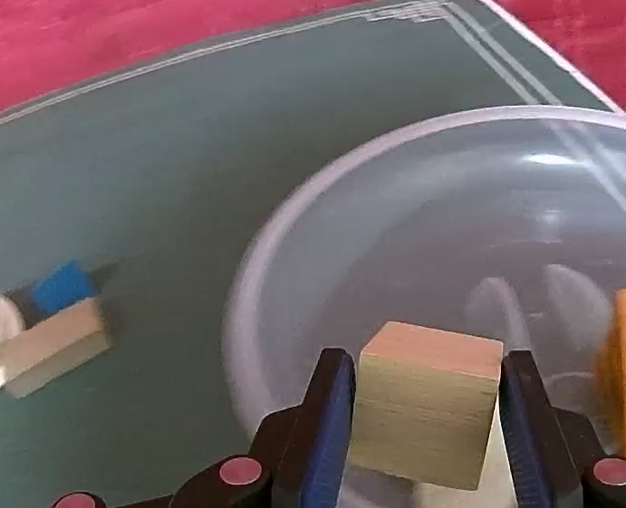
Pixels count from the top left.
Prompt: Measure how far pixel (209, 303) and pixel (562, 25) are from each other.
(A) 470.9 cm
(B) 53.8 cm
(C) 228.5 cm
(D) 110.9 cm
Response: (B) 53.8 cm

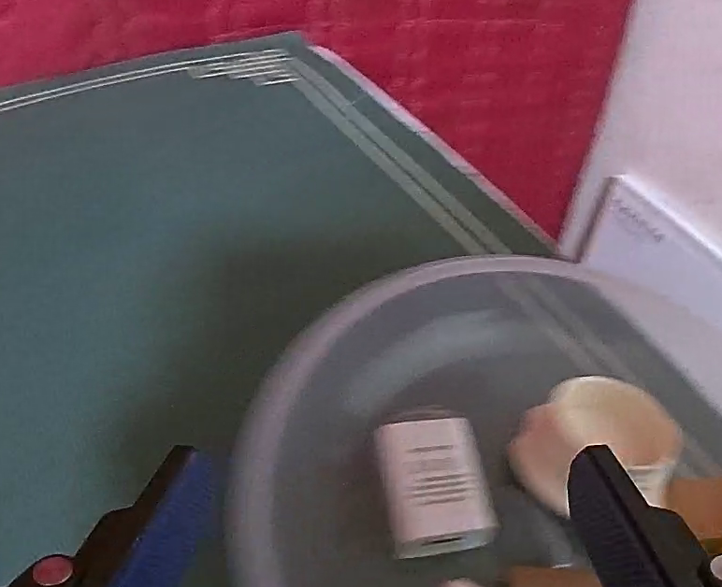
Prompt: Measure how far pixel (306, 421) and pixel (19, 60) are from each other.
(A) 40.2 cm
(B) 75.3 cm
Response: (A) 40.2 cm

